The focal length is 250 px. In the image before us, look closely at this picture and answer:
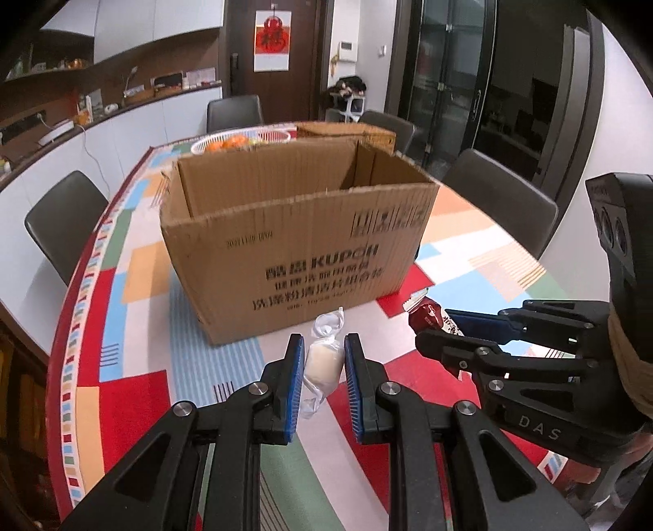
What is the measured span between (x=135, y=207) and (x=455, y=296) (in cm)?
65.0

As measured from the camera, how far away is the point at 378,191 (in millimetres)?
178

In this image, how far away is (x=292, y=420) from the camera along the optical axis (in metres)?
0.074

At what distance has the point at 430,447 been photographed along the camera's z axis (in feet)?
0.171

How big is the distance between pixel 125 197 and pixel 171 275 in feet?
1.282

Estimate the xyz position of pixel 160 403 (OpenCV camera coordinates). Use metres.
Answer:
(-0.161, 0.124, 0.186)

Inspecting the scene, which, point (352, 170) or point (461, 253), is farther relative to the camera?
point (461, 253)

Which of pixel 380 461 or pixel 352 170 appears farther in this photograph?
pixel 352 170

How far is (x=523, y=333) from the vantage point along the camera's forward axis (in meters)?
0.121

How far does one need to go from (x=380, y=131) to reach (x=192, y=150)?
0.503m

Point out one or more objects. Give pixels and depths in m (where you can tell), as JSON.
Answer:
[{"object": "red paper hanging", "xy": [272, 34]}, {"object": "open cardboard box", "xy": [294, 241], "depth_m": 0.182}, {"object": "clear twist wrapper", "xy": [324, 363]}, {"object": "table", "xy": [135, 286], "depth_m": 0.287}]

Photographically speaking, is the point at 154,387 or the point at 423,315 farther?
the point at 154,387

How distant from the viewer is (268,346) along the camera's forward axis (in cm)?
24.8

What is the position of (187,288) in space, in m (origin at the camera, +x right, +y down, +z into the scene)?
(-0.103, 0.008, 0.171)

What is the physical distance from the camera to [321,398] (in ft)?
0.370

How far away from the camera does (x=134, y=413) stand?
0.171 meters

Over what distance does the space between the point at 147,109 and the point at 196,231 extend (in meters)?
1.992

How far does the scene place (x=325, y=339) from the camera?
121 mm
